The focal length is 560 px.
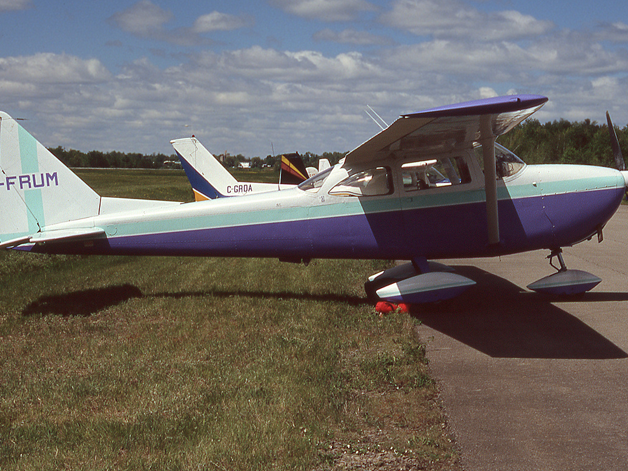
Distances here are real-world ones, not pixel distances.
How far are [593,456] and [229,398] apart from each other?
10.0 ft

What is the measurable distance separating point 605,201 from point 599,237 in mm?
908

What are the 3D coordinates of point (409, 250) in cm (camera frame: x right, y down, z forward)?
(145, 23, 846)

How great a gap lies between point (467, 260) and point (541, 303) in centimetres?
494

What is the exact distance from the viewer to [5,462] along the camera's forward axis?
4.17 metres

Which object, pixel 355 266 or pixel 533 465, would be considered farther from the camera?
pixel 355 266

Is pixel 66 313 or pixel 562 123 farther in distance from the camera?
pixel 562 123

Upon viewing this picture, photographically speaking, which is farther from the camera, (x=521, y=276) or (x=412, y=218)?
(x=521, y=276)

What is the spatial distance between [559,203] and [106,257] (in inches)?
502

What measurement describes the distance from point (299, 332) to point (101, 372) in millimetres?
2543

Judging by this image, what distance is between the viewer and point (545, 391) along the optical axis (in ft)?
17.5

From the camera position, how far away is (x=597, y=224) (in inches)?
337

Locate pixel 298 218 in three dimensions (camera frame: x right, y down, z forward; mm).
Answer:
(-233, -255, 8538)

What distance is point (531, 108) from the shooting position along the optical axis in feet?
21.4

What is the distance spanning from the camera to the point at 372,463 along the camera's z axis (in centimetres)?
404

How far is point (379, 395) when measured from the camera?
5.37 m

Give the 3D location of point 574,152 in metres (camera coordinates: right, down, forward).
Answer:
(25.76, -8.18, 55.80)

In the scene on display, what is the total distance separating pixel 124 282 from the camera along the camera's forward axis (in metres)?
11.5

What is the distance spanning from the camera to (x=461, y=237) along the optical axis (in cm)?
832

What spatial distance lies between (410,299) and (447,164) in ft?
6.98

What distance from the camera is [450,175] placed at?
8.36 m

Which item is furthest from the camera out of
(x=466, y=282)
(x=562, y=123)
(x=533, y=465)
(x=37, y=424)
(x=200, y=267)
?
(x=562, y=123)

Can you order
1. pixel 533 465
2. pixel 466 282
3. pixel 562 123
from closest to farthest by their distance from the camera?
1. pixel 533 465
2. pixel 466 282
3. pixel 562 123
